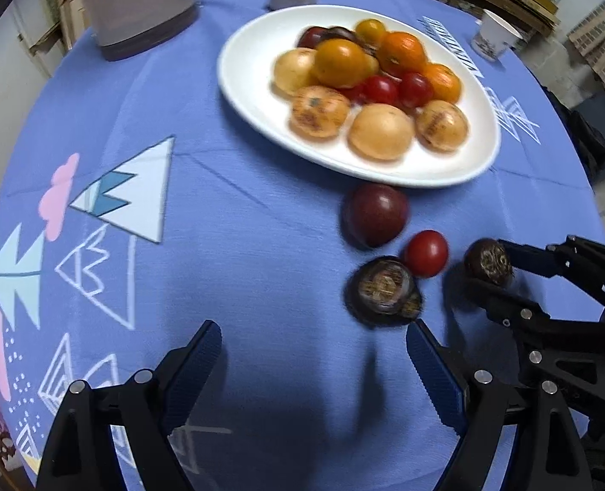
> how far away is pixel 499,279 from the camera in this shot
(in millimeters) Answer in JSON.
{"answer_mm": 130}
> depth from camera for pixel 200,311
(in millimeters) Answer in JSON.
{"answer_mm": 151}
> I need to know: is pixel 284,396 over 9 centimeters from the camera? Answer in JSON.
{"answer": true}
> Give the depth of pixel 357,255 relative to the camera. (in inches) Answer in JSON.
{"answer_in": 6.6}
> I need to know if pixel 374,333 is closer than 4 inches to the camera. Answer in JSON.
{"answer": false}
